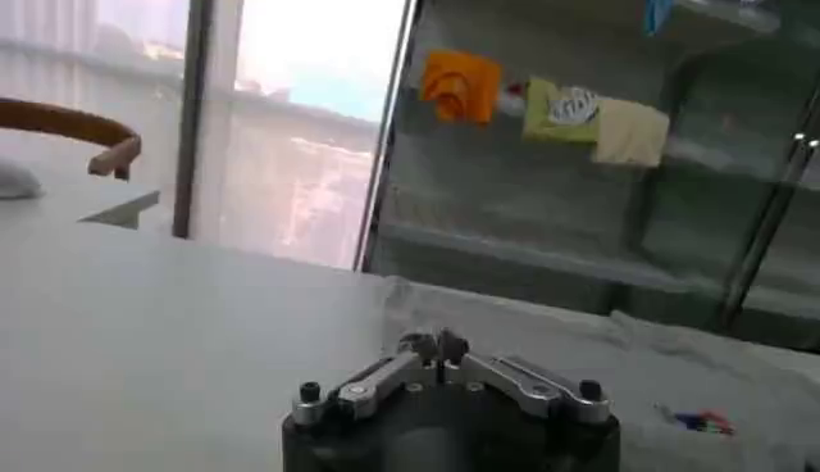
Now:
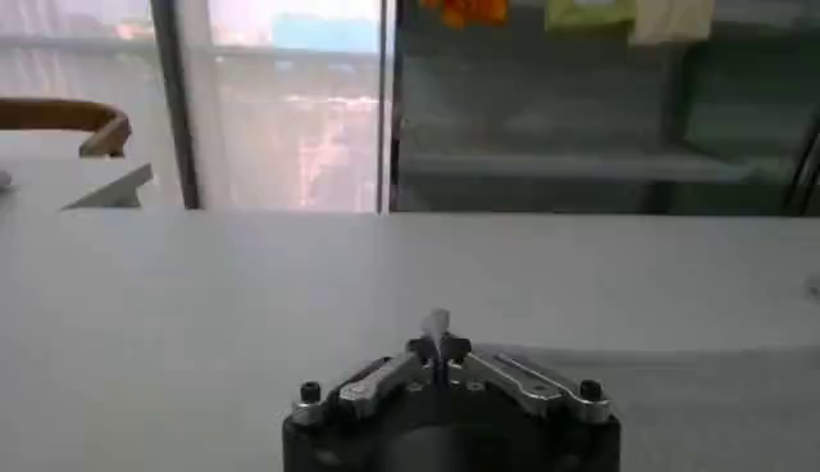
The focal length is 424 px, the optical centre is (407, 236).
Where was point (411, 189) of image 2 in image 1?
[387, 253]
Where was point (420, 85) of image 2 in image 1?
[413, 159]
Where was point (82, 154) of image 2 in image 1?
[91, 167]
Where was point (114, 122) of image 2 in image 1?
[128, 141]
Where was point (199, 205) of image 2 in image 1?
[188, 232]
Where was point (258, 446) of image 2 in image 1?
[206, 426]
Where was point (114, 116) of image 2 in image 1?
[129, 136]
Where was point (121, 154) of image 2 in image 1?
[126, 172]
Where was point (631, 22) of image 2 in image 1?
[594, 143]
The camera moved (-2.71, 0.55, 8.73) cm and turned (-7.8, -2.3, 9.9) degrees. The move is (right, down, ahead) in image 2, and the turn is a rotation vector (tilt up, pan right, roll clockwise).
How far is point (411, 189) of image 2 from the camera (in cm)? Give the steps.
In image 1: (387, 253)
Lens distortion: small
With the camera's turn undone = (387, 253) rotated by (7.8, 2.3, -9.9) degrees = (402, 197)
Parallax in x = 402 - 411 = -9 px, too small to triangulate
Estimated depth ≈ 133.8 cm
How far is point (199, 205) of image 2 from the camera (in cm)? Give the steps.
In image 1: (188, 232)
Lens distortion: small
With the camera's turn undone = (188, 232) rotated by (7.8, 2.3, -9.9) degrees = (206, 211)
Parallax in x = 206 - 199 = 7 px, too small to triangulate
Estimated depth ≈ 157.0 cm
